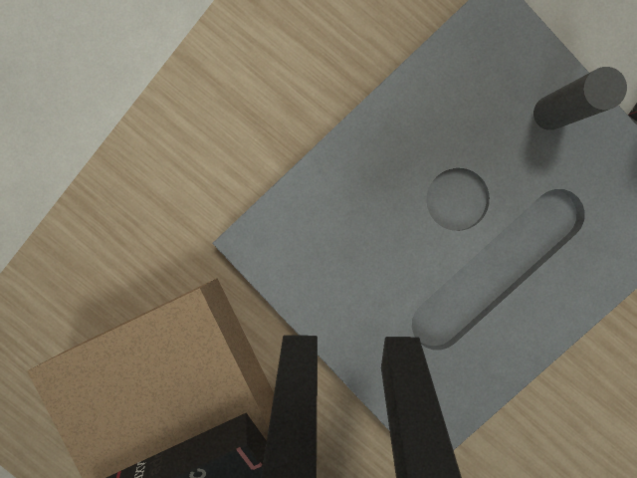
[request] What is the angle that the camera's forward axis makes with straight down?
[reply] 3 degrees.
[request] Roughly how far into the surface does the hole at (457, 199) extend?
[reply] 0.4 centimeters.
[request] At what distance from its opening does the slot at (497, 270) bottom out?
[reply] 0.6 centimeters.
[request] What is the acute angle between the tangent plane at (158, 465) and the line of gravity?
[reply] 23 degrees.
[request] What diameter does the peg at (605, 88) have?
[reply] 1.4 centimeters.
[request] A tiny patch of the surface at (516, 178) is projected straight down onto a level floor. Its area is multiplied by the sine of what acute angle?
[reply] 90 degrees.
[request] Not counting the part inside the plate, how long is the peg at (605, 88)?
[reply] 3.7 centimeters.
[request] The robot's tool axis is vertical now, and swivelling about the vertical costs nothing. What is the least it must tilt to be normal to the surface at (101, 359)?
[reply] 0 degrees.
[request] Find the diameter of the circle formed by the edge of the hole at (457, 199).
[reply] 2.6 centimeters.
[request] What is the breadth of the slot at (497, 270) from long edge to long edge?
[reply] 2.2 centimeters.
